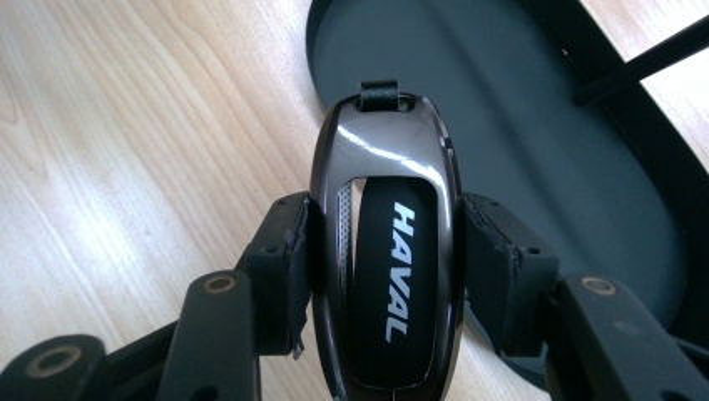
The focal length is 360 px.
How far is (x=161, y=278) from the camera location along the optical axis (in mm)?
220

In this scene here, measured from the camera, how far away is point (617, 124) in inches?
8.89

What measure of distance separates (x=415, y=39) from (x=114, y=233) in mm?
224

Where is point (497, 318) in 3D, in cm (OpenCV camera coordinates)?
(2.9, 2.4, 7.3)

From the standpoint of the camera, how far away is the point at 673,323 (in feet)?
0.718

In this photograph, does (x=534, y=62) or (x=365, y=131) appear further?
(x=534, y=62)

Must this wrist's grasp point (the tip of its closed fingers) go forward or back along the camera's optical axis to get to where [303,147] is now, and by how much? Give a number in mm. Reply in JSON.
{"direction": "forward", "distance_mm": 114}

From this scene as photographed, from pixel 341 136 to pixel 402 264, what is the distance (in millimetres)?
32

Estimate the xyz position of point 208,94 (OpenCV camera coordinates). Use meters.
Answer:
(-0.092, -0.067, 0.228)

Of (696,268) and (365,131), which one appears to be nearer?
(365,131)

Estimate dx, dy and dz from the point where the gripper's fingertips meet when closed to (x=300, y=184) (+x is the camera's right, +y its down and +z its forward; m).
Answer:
(-0.042, -0.016, 0.113)

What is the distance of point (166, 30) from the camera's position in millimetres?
231

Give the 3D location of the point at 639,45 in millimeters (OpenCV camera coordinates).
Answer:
(187, -101, 236)

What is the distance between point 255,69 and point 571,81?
201mm

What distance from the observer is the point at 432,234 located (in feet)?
0.272

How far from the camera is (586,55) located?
21.7 centimetres

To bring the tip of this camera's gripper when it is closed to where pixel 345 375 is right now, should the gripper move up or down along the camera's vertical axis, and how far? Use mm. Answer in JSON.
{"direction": "down", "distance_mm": 34}

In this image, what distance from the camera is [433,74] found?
230 millimetres

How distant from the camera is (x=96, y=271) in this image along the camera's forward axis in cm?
22.0

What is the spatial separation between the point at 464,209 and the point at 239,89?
0.187 metres

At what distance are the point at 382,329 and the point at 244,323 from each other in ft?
0.125

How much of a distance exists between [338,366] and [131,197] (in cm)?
19.7

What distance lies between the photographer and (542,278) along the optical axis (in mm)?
67

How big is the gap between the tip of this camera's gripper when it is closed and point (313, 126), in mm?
131
